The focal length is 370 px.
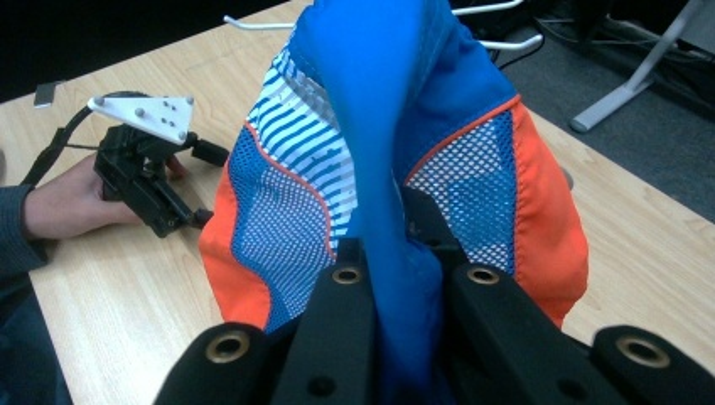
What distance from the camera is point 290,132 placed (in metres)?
0.12

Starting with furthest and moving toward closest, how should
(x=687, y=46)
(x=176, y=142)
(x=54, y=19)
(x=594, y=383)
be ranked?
(x=687, y=46)
(x=54, y=19)
(x=176, y=142)
(x=594, y=383)

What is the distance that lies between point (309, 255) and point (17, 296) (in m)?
0.44

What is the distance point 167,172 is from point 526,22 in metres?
2.00

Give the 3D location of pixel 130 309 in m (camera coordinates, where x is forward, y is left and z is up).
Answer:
(0.340, 0.211, -0.101)

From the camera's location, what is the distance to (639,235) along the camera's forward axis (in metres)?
0.40

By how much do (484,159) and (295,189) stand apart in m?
0.06

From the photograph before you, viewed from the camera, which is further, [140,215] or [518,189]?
[140,215]

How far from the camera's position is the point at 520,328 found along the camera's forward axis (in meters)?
0.06

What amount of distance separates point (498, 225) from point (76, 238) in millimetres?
431

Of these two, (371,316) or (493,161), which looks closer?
(371,316)

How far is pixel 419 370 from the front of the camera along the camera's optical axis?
0.07m

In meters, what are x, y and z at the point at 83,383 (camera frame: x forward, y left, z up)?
(0.304, 0.228, -0.152)

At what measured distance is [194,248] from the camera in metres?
0.38

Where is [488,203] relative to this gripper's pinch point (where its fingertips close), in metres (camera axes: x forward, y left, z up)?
(0.003, -0.033, 0.006)

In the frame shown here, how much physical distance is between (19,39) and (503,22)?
190.6cm

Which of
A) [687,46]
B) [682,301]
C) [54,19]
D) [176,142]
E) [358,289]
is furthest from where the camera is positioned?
[687,46]

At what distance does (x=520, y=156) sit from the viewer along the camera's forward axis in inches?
4.45

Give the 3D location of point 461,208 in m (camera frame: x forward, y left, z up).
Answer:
(0.119, -0.034, -0.002)

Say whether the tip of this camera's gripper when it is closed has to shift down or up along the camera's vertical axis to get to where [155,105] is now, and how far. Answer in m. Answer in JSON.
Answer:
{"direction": "up", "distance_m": 0.088}

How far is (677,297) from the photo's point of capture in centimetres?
35.9

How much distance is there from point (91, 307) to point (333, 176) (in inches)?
13.55

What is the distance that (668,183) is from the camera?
1.24 meters

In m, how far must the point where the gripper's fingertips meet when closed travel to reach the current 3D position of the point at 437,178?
0.02

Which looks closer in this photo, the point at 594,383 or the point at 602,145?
the point at 594,383

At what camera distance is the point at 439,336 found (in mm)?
73

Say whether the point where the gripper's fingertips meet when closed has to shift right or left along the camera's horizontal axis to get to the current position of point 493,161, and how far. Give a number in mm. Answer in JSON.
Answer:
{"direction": "right", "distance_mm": 33}
